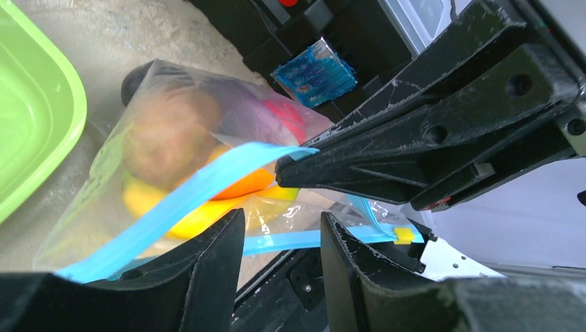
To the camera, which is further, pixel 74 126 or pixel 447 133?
pixel 74 126

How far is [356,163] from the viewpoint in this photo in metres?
0.151

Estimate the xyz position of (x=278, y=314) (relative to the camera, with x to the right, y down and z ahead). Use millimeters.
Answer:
(-24, 198, 399)

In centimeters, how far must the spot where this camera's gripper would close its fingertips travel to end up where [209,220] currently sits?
9.2

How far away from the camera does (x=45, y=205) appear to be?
266 mm

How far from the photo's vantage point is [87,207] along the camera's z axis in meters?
0.277

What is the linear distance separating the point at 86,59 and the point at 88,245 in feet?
0.606

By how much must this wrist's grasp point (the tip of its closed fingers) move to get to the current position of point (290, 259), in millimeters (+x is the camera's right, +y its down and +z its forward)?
(-2, 106, 275)

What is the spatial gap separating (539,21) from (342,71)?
226 mm

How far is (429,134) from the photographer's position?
127 mm

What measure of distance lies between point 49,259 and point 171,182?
158mm

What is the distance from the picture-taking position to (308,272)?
434 mm

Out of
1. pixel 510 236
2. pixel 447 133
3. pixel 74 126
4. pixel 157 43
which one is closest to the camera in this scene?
pixel 447 133

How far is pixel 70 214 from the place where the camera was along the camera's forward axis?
0.901ft

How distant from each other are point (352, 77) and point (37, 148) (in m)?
0.310

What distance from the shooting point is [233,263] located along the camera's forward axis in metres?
0.126

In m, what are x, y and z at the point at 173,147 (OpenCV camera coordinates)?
(-0.087, -0.014, 0.209)

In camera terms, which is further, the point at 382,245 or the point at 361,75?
the point at 382,245

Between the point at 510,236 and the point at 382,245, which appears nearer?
the point at 382,245

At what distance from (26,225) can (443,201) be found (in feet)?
1.090

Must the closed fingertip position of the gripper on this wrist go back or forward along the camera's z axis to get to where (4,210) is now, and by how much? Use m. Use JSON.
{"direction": "forward", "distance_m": 0.045}

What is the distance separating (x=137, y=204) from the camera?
0.216 metres

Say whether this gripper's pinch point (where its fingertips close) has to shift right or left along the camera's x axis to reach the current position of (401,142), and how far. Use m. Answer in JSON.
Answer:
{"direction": "right", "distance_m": 0.053}

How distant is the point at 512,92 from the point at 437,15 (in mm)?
296

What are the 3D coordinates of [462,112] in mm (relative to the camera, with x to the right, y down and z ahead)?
(66, -22, 118)

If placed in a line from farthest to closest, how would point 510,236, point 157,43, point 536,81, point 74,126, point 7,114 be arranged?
point 510,236
point 157,43
point 7,114
point 74,126
point 536,81

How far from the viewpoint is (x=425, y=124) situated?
127mm
